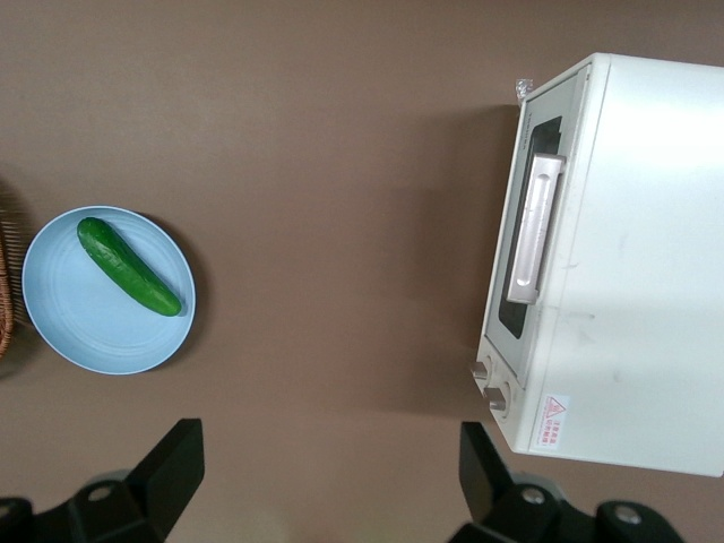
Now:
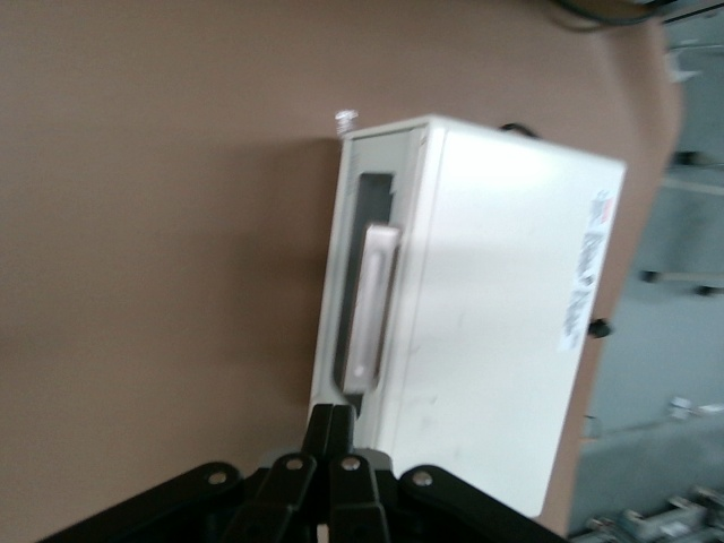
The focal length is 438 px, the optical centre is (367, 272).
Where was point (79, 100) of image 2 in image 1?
[321, 88]
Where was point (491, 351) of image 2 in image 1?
[658, 277]
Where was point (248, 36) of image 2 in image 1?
[442, 25]
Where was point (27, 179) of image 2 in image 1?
[286, 146]
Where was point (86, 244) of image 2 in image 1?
[318, 194]
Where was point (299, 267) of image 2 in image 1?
[476, 220]
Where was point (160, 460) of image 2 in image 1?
[355, 371]
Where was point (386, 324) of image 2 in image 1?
[548, 241]
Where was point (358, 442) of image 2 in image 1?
[518, 355]
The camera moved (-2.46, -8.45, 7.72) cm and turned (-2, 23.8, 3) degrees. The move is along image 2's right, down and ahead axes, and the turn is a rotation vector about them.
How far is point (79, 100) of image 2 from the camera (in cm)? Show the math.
Same point in image 1: (321, 88)
Lens distortion: small
Without the rotation = (321, 88) rotated by (2, -23.8, -3) degrees = (101, 48)
Parallax in y = 48 - 100 = -52 px
Pixels from centre = 48 - 272 = -224 px
Depth = (focal length * move down - pixels from centre * move ahead) / parallax = (438 * (-8.45) - (-224) * 7.72) / (-52) = (-3701.1 - (-1729.28)) / (-52) = -1971.82 / (-52) = 37.9 cm
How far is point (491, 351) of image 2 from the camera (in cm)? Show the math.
Same point in image 1: (658, 277)
Lens distortion: small
Without the rotation = (658, 277) rotated by (2, -23.8, -3) degrees = (442, 253)
Parallax in y = 253 - 351 = -98 px
Pixels from centre = 253 - 272 = -19 px
Depth = (focal length * move down - pixels from centre * move ahead) / parallax = (438 * (-8.45) - (-19) * 7.72) / (-98) = (-3701.1 - (-146.68)) / (-98) = -3554.42 / (-98) = 36.3 cm
